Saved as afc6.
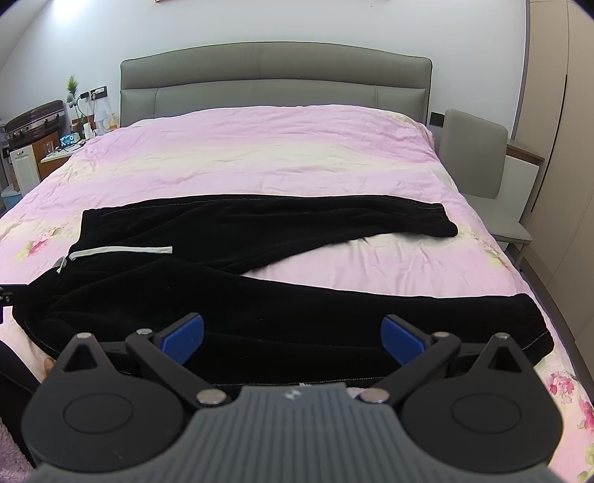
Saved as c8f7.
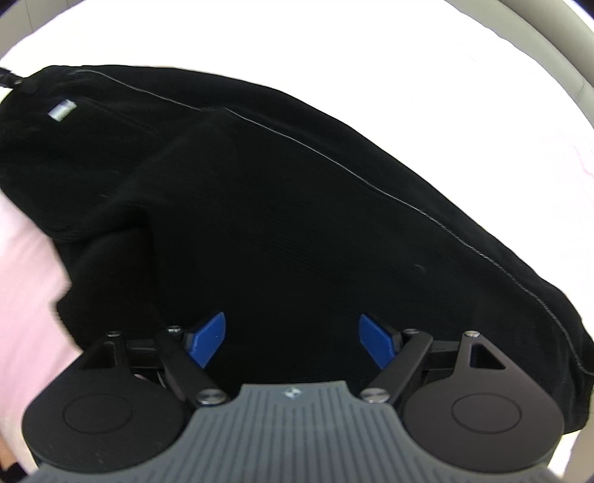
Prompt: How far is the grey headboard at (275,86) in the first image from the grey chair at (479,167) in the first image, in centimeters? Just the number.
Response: 115.6

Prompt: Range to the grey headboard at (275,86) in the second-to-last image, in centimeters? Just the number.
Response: 130.2

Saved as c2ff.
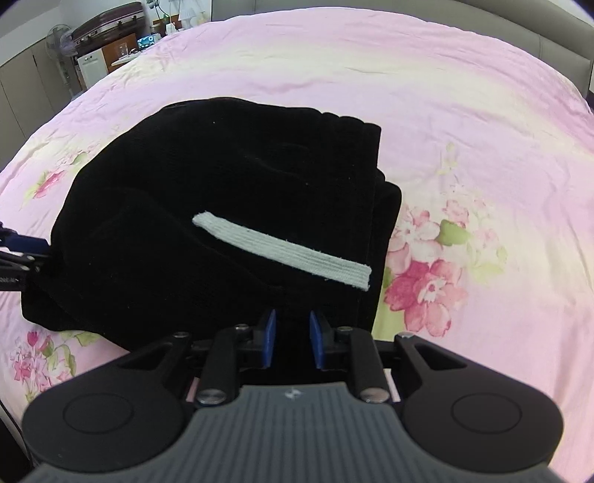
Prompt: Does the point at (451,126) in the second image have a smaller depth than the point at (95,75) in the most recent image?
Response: yes

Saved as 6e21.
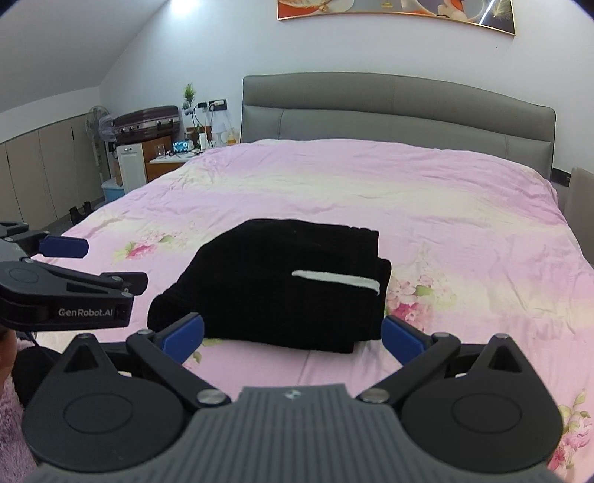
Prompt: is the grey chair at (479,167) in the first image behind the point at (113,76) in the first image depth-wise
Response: no

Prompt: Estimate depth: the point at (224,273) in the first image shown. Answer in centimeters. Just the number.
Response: 43.7

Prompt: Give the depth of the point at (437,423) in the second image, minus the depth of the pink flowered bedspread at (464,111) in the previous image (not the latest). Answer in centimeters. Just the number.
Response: -33.3

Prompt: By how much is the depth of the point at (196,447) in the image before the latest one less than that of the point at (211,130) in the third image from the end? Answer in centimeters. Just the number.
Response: 18.1

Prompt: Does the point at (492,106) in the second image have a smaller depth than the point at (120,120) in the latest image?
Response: yes

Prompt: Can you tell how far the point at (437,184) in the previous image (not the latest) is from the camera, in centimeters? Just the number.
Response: 27.5

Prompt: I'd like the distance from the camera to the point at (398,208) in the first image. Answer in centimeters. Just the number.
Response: 63.9

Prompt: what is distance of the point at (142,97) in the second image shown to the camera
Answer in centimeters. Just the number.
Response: 21.9

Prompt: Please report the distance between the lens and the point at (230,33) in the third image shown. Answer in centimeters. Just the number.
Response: 66.7

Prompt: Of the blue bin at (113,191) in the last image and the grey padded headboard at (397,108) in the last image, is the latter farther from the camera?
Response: no

